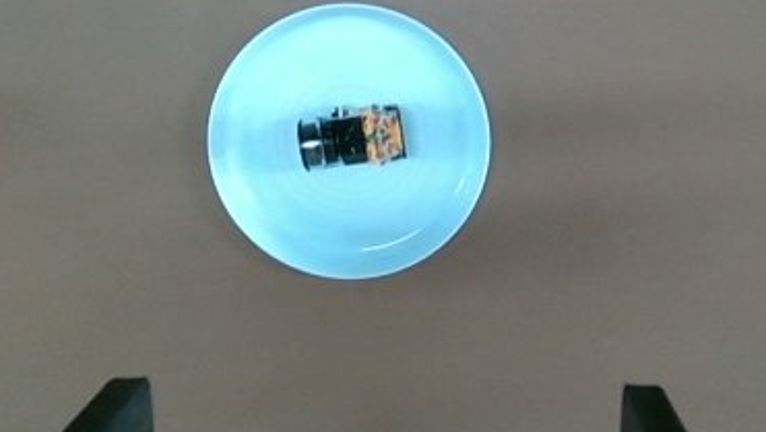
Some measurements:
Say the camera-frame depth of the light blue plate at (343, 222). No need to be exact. 55 centimetres
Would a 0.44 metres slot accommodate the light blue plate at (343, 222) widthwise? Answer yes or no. Yes
